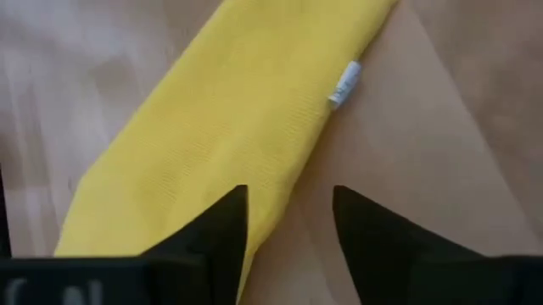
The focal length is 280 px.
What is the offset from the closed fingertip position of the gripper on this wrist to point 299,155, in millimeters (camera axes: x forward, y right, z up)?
(31, 3, 17)

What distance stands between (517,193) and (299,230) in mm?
99

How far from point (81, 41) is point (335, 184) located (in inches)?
10.77

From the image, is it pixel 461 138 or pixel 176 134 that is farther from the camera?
pixel 176 134

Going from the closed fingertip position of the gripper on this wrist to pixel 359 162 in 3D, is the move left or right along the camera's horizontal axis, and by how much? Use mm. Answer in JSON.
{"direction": "right", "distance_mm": 34}

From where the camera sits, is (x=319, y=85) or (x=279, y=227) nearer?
(x=319, y=85)

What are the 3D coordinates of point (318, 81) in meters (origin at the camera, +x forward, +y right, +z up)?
(0.137, 0.023, 0.036)

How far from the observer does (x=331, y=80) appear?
0.14 m

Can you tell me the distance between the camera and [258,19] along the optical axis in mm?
159

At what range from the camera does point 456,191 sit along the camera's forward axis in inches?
4.80

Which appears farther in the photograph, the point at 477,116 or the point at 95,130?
the point at 95,130

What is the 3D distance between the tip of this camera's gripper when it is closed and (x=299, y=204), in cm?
4.8

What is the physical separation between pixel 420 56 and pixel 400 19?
0.072 feet

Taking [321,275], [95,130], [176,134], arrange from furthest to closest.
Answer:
[95,130] → [176,134] → [321,275]

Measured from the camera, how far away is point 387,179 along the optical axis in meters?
0.14

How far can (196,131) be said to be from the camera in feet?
0.55

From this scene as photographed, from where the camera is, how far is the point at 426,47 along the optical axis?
12.9 centimetres

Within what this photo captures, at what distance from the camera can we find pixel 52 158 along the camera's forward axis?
27.7 cm

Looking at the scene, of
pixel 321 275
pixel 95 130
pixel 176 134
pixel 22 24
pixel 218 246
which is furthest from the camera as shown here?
pixel 22 24

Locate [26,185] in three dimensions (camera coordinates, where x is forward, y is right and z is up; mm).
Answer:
(301, -272, -36)

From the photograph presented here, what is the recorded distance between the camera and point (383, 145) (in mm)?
136

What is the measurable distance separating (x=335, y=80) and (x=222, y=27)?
0.08 meters

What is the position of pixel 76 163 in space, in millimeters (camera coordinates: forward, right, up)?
(258, -185, -9)

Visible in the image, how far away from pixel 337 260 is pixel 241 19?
14.7 cm

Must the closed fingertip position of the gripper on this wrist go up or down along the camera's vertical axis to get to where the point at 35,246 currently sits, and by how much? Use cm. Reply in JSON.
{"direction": "down", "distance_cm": 8.1}

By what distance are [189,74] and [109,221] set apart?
108mm

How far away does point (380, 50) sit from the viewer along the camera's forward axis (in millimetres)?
138
